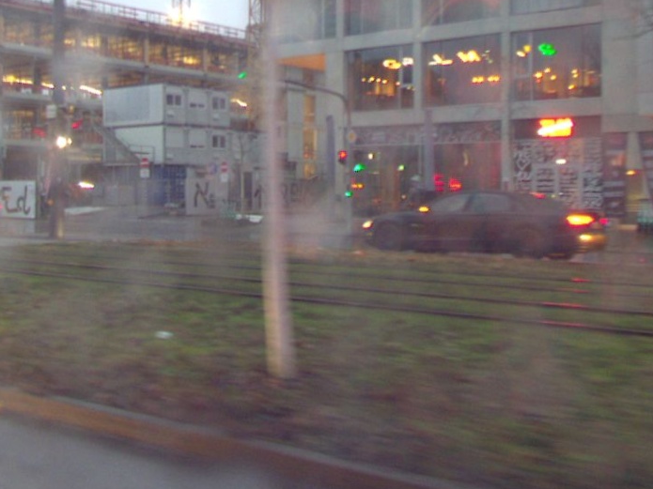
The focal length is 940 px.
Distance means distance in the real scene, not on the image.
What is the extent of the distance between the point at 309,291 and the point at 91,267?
5.29 m

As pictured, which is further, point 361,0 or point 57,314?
point 361,0

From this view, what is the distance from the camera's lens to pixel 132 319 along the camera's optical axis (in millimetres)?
9854

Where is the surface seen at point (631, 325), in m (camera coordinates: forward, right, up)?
(9.31, 2.79, -0.71)

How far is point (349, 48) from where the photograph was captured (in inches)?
1800

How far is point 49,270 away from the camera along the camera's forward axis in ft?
50.2

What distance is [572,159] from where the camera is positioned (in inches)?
1590

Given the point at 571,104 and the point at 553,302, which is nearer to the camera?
the point at 553,302

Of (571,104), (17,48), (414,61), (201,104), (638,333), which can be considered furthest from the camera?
(17,48)

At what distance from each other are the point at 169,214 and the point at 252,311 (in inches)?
1708

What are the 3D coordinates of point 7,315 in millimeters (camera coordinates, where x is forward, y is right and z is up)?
(10022, -3497, -780)

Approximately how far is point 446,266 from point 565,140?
25.7 meters

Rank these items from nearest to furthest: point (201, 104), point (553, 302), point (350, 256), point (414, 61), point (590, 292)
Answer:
point (553, 302) → point (590, 292) → point (350, 256) → point (414, 61) → point (201, 104)

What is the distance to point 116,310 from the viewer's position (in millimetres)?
10536

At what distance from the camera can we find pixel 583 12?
130ft

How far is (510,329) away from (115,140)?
198 ft

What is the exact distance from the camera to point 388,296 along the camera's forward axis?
1173cm

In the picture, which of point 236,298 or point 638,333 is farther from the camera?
point 236,298

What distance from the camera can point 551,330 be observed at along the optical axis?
9.03m

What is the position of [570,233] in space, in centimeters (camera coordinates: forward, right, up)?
(1908, 466, 25)

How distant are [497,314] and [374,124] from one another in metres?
35.6

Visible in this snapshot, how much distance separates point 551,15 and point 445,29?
15.5 ft

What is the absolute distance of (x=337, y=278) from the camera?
1421 cm
